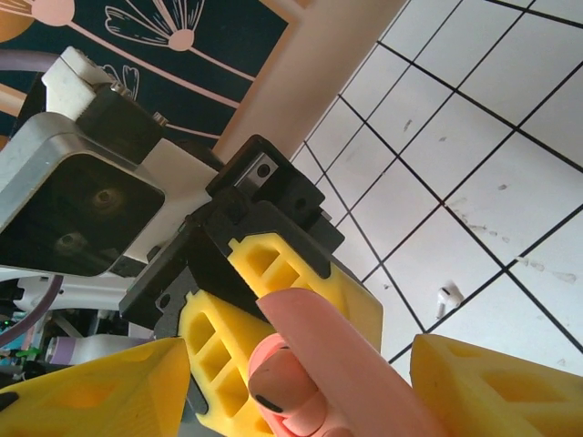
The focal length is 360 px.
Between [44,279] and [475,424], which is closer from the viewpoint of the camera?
[475,424]

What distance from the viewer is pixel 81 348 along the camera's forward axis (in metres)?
0.636

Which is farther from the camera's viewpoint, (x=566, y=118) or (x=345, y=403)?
(x=566, y=118)

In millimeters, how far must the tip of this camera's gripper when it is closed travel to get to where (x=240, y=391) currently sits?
35

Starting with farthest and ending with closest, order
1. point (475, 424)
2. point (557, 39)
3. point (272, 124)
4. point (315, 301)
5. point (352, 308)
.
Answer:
point (272, 124)
point (557, 39)
point (352, 308)
point (315, 301)
point (475, 424)

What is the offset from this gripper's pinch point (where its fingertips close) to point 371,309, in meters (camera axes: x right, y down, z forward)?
(0.025, -0.005, 0.027)

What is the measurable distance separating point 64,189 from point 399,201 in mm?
397

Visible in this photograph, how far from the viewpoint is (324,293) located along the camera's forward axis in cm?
11.2

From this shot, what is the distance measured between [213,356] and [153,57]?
576 mm

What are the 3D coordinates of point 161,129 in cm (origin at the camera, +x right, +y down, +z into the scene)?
(-4.4, -3.1, 12.1)

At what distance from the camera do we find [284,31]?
23.52 inches

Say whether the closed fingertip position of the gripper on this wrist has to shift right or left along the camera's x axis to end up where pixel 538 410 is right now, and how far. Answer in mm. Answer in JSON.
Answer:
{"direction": "right", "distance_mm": 37}

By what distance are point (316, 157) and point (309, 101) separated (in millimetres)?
140

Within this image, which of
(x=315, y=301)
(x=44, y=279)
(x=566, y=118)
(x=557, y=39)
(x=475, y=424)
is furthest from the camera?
(x=44, y=279)

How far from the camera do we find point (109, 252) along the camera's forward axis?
123mm

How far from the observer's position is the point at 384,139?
0.494 m

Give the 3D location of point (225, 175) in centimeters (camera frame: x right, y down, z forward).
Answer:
(-2.8, -2.0, 15.4)

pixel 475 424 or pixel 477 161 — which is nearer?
pixel 475 424

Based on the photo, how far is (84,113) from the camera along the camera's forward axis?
107 millimetres

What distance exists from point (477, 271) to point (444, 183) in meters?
0.108

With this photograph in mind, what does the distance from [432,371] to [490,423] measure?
0.022 m

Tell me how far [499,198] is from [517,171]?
2.9 centimetres

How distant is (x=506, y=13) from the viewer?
402 millimetres

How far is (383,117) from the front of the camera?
510 mm

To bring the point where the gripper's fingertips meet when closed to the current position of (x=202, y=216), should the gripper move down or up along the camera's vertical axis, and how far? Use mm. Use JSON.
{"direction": "up", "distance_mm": 37}

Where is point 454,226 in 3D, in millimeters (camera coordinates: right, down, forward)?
(171, 4, 376)

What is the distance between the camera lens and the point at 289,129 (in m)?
0.706
